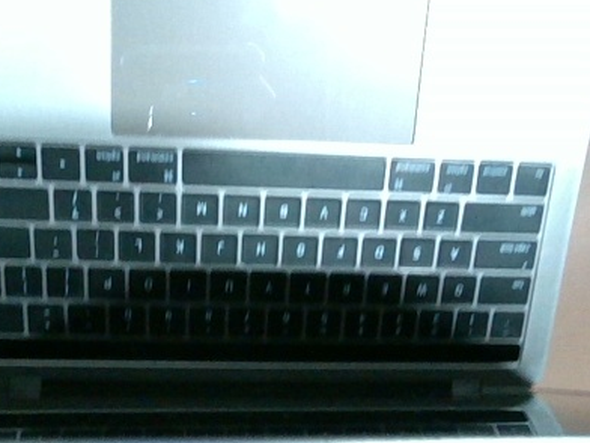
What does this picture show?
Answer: It shows a close, upside-down view of an open silver laptop with black keys and a large trackpad.
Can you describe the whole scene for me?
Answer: An open silver laptop fills most of the view and appears upside down, with its trackpad at the top and its black keys below. The hinge and a strip of the dark screen, which reflects some of the keys, run along the bottom. The upper part of the image is very bright, and a brownish surface shows at the right edge.
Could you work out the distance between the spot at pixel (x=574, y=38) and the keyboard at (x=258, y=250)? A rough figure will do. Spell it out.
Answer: seventeen centimetres
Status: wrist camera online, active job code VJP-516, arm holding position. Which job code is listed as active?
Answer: The active job code is VJP-516.
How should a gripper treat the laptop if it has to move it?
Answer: Hold it gently by the solid edges of its base and avoid pressing on the keys or pulling on the screen.
